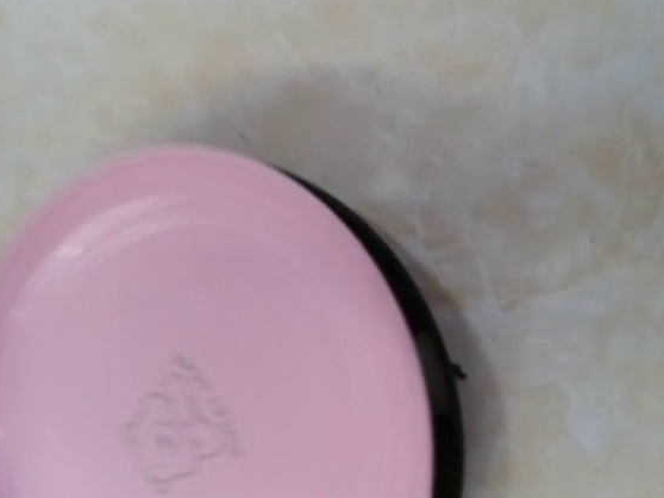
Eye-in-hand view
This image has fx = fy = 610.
The spot at 459,5 is at a depth of 244 millimetres.
In this image, the depth of the spot at 467,448 is roughly 212 millimetres.
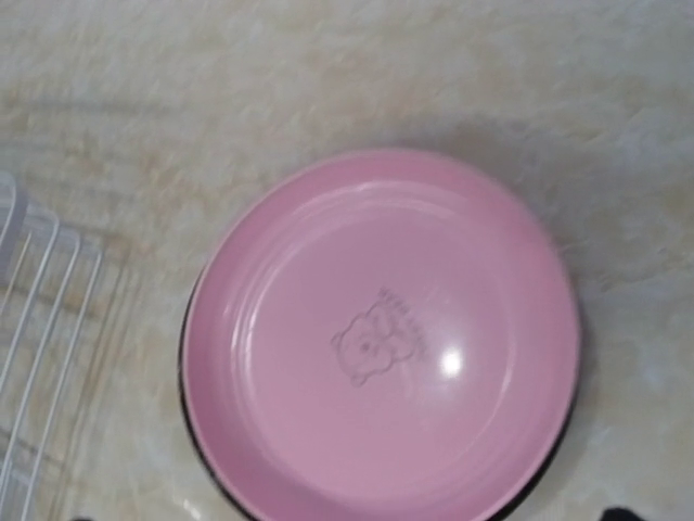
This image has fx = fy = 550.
The spot at 476,219 is at a depth of 267 millimetres.
In this image, the depth of the spot at 187,190 is roughly 389 millimetres.
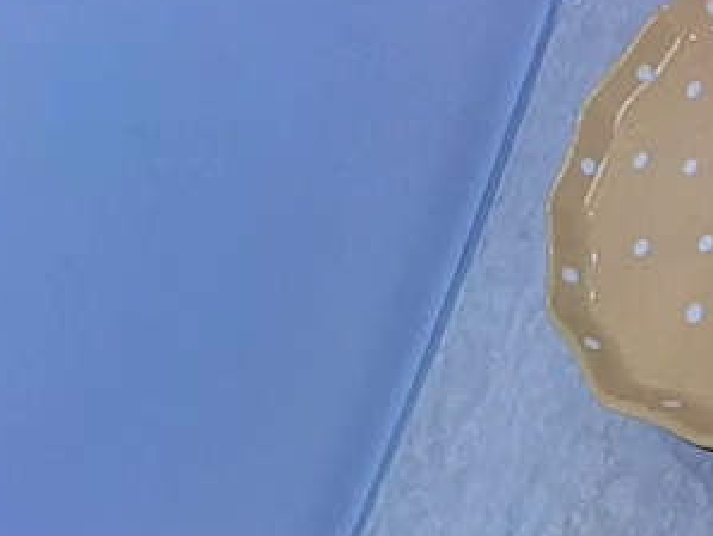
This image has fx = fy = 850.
The spot at 230,321 is at a depth of 638 millimetres.
In this image, the depth of the spot at 161,300 is roughly 614 millimetres.
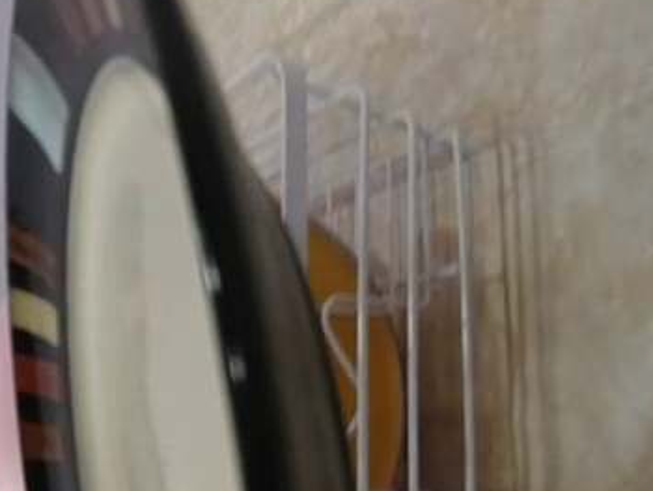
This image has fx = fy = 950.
The spot at 99,126 is at a depth of 184 millimetres.
In this image, the depth of the spot at 90,111 is roughly 185 millimetres.
